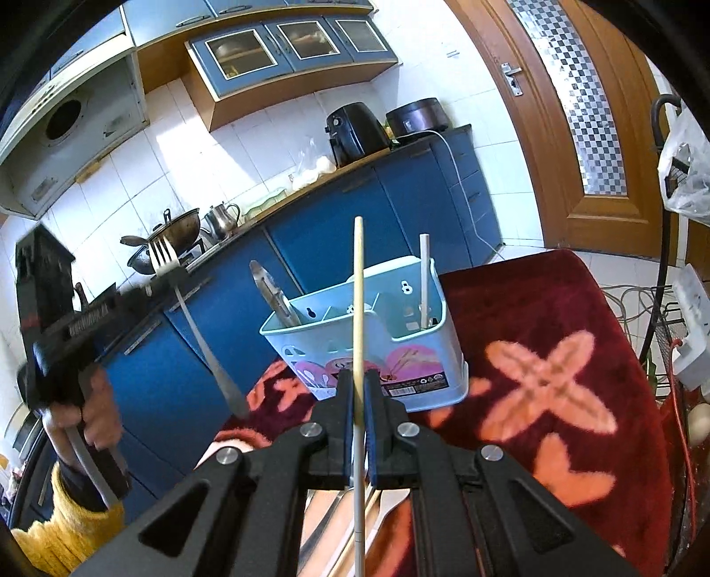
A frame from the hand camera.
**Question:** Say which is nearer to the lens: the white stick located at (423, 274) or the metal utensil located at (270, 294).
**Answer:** the white stick

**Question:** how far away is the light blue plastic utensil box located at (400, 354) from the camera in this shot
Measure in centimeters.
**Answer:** around 23.9 centimeters

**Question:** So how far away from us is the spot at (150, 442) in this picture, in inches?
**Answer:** around 24.1 inches

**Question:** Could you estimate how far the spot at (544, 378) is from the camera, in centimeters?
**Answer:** around 22.4 centimeters

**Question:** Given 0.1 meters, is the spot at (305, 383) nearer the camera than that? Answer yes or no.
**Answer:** no

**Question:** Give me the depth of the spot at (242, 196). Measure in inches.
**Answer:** around 44.3 inches

